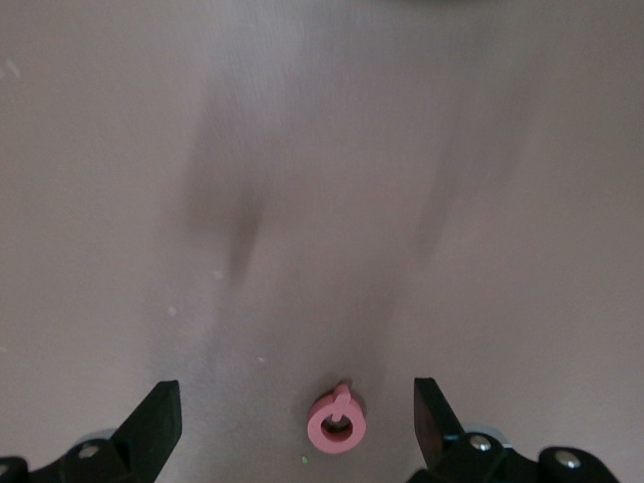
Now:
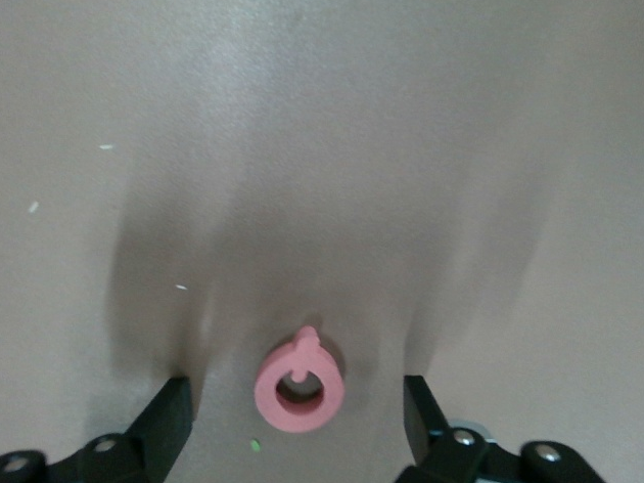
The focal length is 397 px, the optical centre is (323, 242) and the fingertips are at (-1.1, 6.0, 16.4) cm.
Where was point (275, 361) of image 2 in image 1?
[320, 408]
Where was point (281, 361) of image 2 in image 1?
[325, 408]
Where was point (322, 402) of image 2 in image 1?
[352, 433]
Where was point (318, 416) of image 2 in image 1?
[349, 442]
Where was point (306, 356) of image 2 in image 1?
[341, 405]
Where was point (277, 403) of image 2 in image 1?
[322, 434]
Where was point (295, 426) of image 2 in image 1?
[334, 449]
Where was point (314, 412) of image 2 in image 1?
[346, 440]
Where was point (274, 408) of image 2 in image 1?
[320, 438]
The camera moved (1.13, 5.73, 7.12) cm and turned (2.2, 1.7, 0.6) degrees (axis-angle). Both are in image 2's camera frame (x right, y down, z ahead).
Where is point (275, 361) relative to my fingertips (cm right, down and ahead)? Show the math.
Match in image 1: (320, 408)
Lens distortion: small
Corrected for the turn = (320, 408) rotated by (-2.2, -1.7, -0.6) degrees = (310, 426)
Parallax in y = 426 − 361 = 65 px
Pixels from centre = 426 − 242 = 184 px
Depth = (focal length × move down − pixels from centre × move ahead) / parallax = (397 × 5.73 − 184 × 7.12) / 65 = (2274.81 − 1310.08) / 65 = 964.73 / 65 = 14.8 cm
Right of the camera = (x − centre x) × depth / focal length = (275 − 323) × 14.8 / 397 = -1.8 cm
Down from the camera = (y − centre y) × depth / focal length = (361 − 242) × 14.8 / 397 = 4.4 cm
From the fingertips = (right, down, depth) − fingertips = (-1.8, 4.4, 14.8) − (-1.1, 6.0, 16.4) = (-0.7, -1.6, -1.6) cm
Between the fingers? maybe
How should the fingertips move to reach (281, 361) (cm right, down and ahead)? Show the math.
Match in image 1: (325, 408)
Lens distortion: small
Corrected for the turn = (325, 408) rotated by (-2.2, -1.7, -0.6) degrees = (315, 426)
Parallax in y = 426 − 361 = 65 px
Pixels from centre = 426 − 242 = 184 px
Depth = (focal length × move down − pixels from centre × move ahead) / parallax = (397 × 5.73 − 184 × 7.12) / 65 = (2274.81 − 1310.08) / 65 = 964.73 / 65 = 14.8 cm
Right of the camera = (x − centre x) × depth / focal length = (281 − 323) × 14.8 / 397 = -1.6 cm
Down from the camera = (y − centre y) × depth / focal length = (361 − 242) × 14.8 / 397 = 4.4 cm
From the fingertips = (right, down, depth) − fingertips = (-1.6, 4.4, 14.8) − (-1.1, 6.0, 16.4) = (-0.5, -1.6, -1.6) cm
Between the fingers? maybe
